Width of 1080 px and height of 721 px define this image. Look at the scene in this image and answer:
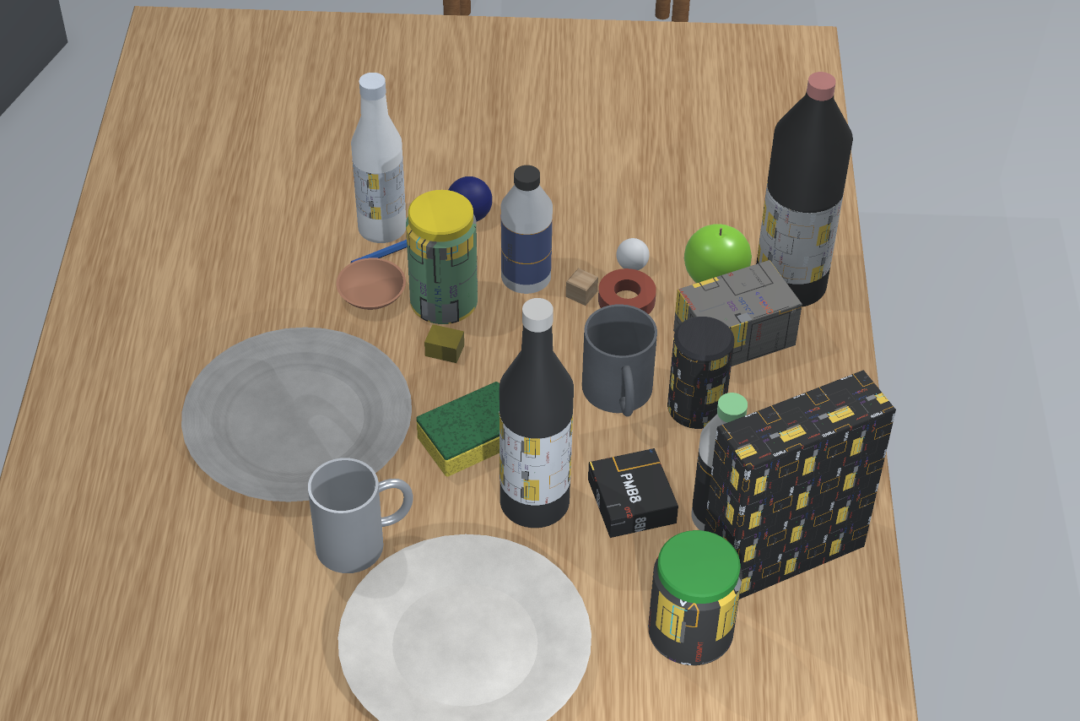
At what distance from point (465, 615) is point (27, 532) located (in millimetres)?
483

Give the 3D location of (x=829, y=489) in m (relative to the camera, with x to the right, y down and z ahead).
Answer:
(0.292, 0.129, 1.907)

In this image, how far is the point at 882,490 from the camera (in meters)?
2.08

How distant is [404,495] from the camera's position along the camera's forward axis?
1.99m

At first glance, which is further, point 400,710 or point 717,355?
point 717,355

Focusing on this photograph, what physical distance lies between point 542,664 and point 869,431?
0.40 m

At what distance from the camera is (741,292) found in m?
2.18

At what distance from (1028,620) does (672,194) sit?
84.1 centimetres

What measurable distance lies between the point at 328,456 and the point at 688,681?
0.48 m

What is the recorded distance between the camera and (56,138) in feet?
11.04

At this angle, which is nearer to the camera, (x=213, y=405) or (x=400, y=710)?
(x=400, y=710)

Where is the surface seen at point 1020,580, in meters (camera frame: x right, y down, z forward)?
(0.696, 0.318, 2.745)

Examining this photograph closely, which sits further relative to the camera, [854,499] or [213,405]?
[213,405]

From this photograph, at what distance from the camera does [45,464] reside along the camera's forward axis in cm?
208.9

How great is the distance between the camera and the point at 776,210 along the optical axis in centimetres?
216.8

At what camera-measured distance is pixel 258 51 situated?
8.445 feet

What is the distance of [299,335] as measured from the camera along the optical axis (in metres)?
2.20

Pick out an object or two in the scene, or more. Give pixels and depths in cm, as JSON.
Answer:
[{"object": "bottle", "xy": [526, 233], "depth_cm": 219.9}]
